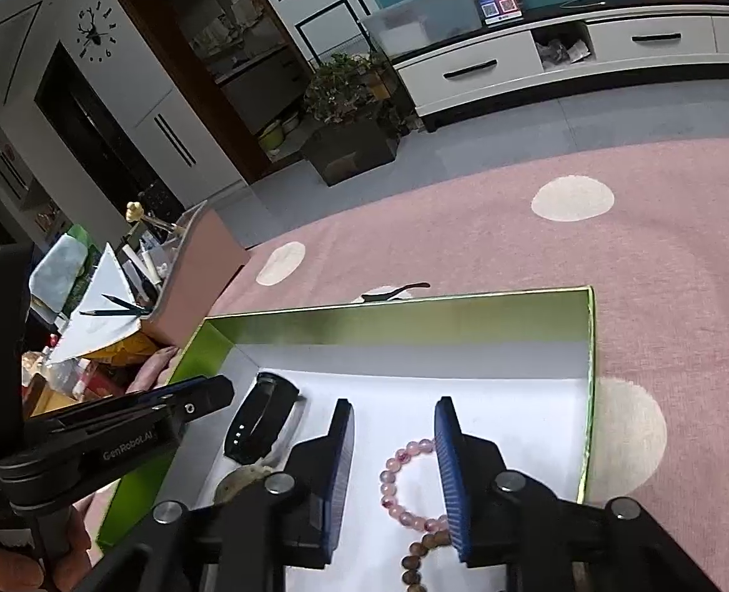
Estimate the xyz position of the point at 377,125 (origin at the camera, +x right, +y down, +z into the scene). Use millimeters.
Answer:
(46, -732, 1543)

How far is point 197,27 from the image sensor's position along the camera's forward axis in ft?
9.917

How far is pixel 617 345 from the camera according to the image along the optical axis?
183 millimetres

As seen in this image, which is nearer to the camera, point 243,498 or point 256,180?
point 243,498

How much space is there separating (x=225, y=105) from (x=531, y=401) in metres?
2.874

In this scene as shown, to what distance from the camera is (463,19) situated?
1.238 m

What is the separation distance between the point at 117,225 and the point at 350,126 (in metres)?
2.917

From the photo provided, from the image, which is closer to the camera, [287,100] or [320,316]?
[320,316]

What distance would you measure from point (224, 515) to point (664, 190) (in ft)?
1.127

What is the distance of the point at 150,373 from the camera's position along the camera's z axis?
427 millimetres

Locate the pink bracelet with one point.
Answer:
(406, 491)

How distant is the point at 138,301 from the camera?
457 millimetres

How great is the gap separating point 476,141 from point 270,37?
3067 millimetres

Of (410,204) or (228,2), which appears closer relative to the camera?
(410,204)

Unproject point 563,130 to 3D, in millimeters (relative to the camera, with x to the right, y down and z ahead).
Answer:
(715, -620, 1187)

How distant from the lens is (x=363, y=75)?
1647 millimetres

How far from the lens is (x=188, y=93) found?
84.51 inches

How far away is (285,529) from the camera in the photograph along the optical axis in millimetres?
72
